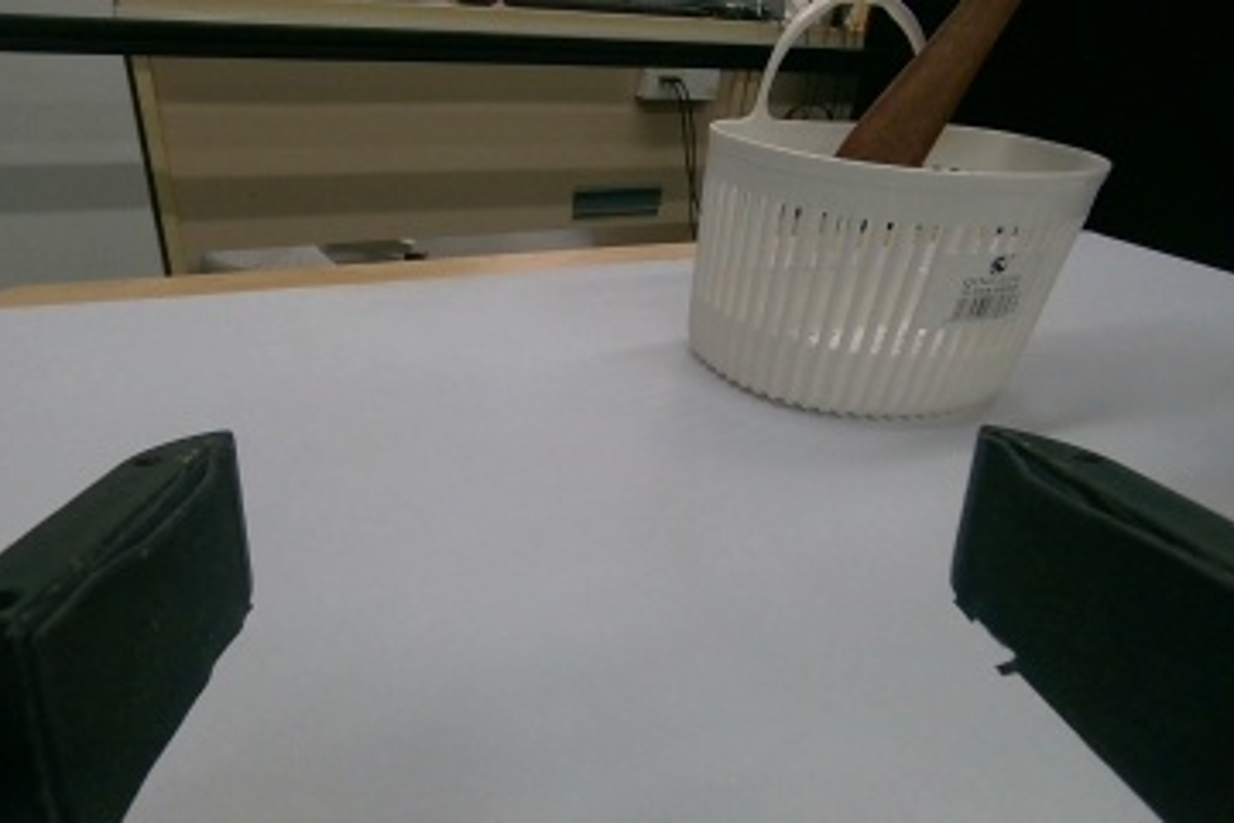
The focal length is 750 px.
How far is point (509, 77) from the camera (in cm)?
140.3
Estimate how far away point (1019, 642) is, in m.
0.08
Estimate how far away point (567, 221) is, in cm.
160.2
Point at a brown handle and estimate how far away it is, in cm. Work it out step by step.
Position in the image: (892, 138)
Opposite edges: (909, 64), (957, 103)
Span in pixels = √((957 − 909)² + (103 − 64)²) = 62 px
Actual span ≈ 2.7 cm
Depth = focal length × actual span ÷ span in pixels = 750 × 2.7 ÷ 62 = 32.7 cm
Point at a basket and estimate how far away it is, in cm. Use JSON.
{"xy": [875, 276], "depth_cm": 27.5}
